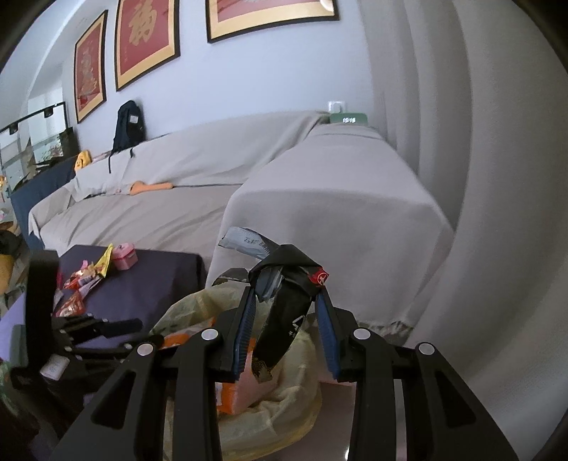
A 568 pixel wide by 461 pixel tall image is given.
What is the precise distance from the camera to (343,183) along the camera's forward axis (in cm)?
25.2

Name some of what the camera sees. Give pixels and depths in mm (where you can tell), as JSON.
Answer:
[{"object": "black backpack", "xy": [130, 124], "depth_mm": 1062}, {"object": "grey wrapper", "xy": [249, 241]}, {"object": "black wrapper", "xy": [291, 312], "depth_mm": 110}, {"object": "bin", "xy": [295, 418], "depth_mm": 177}]

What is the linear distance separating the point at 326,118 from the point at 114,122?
1.69 metres

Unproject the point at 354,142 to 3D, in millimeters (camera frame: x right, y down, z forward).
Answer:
(163, -224, 458)

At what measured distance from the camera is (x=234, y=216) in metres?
0.29

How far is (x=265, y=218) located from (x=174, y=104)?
130.7 centimetres

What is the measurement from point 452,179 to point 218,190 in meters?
0.79

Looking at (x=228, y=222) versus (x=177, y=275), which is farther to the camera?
(x=177, y=275)

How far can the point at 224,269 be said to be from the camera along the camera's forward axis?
1.084 ft

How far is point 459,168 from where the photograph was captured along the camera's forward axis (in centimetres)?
20.0

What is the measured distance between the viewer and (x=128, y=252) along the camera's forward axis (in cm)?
38.8

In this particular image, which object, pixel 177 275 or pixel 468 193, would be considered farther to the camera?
pixel 177 275

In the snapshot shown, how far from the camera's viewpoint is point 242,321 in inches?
3.40

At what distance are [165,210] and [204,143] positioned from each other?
39.1 cm

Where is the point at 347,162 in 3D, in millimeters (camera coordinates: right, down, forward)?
(98, -119, 317)

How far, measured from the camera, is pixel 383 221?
23.6 cm

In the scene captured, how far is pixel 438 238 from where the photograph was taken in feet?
0.71

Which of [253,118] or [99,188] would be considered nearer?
[253,118]
